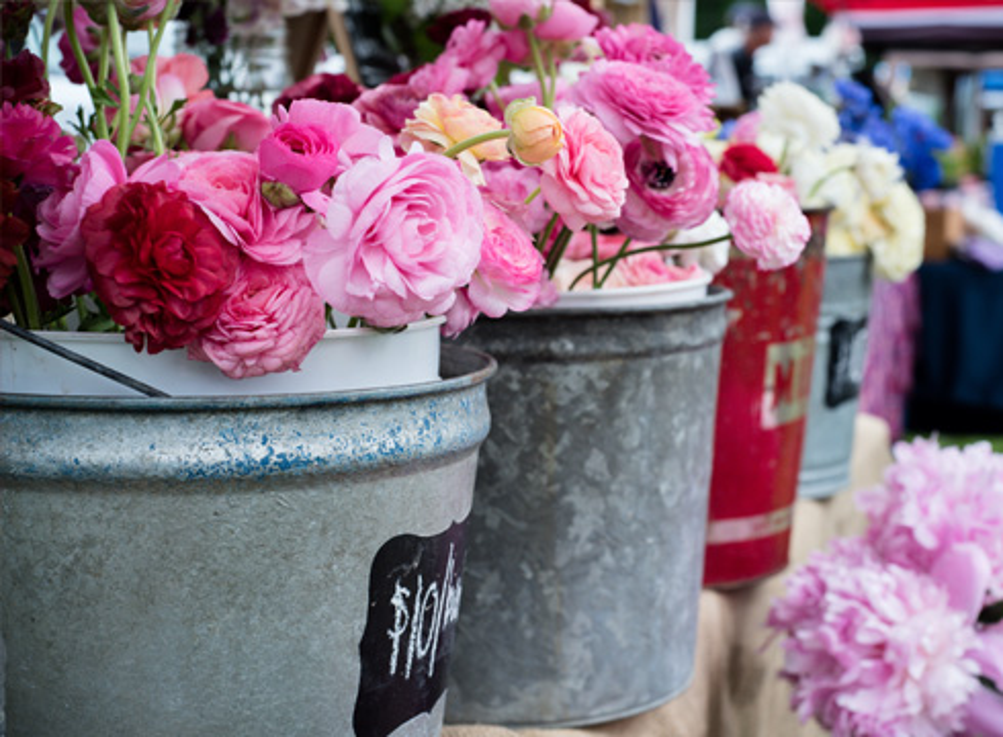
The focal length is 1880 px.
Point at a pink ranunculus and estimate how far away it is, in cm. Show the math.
Location: (398, 238)
Edges: (330, 304), (461, 175)
Span in the image = √((461 − 330)² + (304 − 175)²) = 184 px
Real span ≈ 8.7 cm
Depth = focal length × real span ÷ span in the image = 1880 × 8.7 ÷ 184 = 88.9 cm
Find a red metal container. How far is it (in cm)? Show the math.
Location: (762, 412)
Edges: (733, 584), (815, 211)
Span in the image = √((815 − 733)² + (584 − 211)²) = 382 px
Real span ≈ 29.7 cm
Depth = focal length × real span ÷ span in the image = 1880 × 29.7 ÷ 382 = 146.2 cm
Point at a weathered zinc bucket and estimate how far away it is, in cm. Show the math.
Location: (586, 514)
Edges: (549, 723), (627, 310)
Span in the image = √((627 − 549)² + (723 − 310)²) = 420 px
Real span ≈ 26.2 cm
Depth = focal length × real span ÷ span in the image = 1880 × 26.2 ÷ 420 = 117.3 cm
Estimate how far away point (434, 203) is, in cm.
89.8
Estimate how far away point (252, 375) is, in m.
0.89
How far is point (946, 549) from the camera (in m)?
1.28
